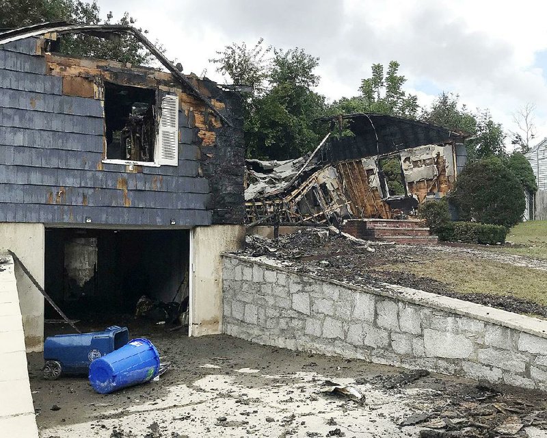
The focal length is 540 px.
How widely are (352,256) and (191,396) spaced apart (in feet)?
17.5

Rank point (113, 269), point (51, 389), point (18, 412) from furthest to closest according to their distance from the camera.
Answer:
1. point (113, 269)
2. point (51, 389)
3. point (18, 412)

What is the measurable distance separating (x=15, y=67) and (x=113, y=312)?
23.3ft

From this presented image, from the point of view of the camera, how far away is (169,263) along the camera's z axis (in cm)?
1476

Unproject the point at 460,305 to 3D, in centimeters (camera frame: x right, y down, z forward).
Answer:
(236, 109, 685)

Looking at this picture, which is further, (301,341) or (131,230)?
(131,230)

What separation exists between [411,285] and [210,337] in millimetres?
4842

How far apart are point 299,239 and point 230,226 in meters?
2.61

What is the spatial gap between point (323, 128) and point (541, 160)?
59.8 ft

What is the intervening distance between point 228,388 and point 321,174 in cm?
1356

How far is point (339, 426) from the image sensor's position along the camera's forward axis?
521cm

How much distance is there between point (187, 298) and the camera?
12.9m

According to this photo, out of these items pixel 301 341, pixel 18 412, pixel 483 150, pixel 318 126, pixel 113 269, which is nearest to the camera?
pixel 18 412

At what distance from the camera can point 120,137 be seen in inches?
755

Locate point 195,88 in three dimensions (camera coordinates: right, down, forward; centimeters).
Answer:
(-165, -275, 1143)

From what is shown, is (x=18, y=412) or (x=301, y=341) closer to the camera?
(x=18, y=412)

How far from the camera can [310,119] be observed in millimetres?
25875

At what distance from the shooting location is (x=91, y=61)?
10438mm

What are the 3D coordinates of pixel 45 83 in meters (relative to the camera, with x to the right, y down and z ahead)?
(-4.16, -2.46, 9.89)

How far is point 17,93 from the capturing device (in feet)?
31.5

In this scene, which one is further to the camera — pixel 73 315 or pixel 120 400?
pixel 73 315

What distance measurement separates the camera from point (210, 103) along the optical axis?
11.7 metres

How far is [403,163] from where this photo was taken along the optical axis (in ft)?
61.9
